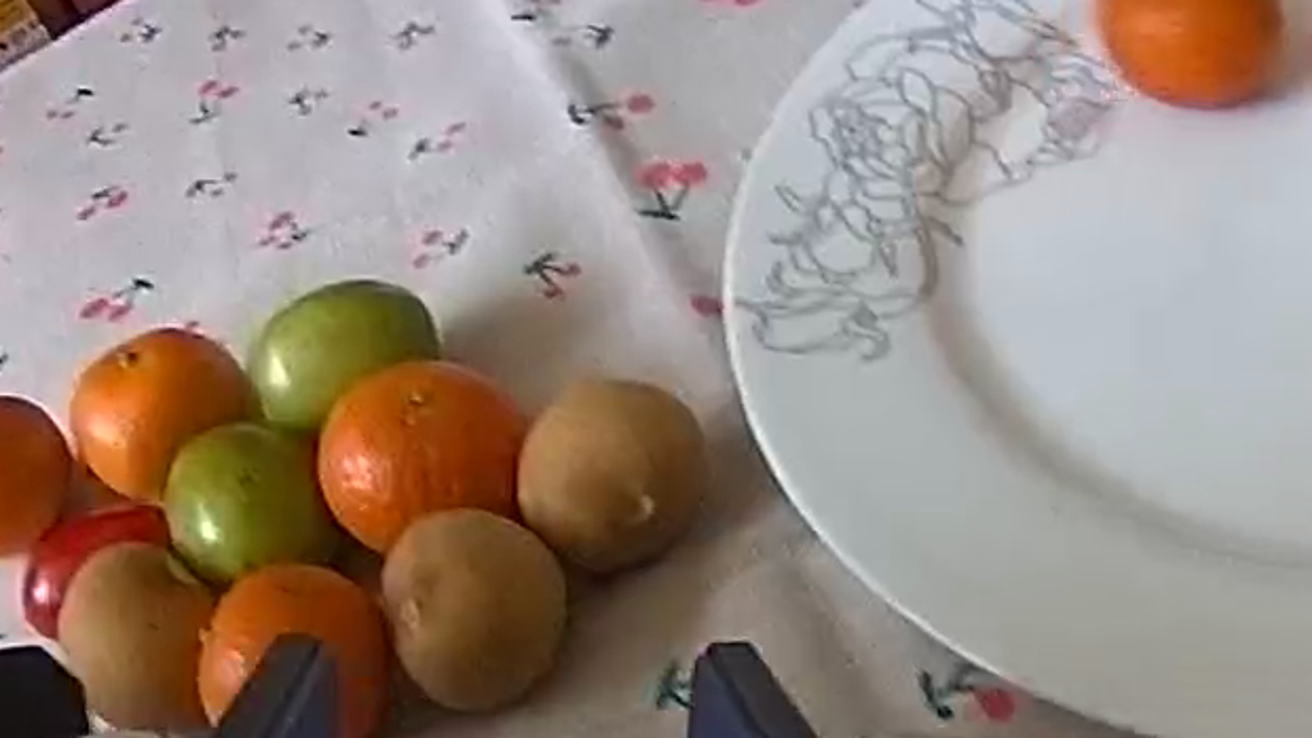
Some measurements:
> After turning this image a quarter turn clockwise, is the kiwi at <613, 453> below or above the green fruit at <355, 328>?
below
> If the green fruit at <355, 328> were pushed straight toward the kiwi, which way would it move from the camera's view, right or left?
right
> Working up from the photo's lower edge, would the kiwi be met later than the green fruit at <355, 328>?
no
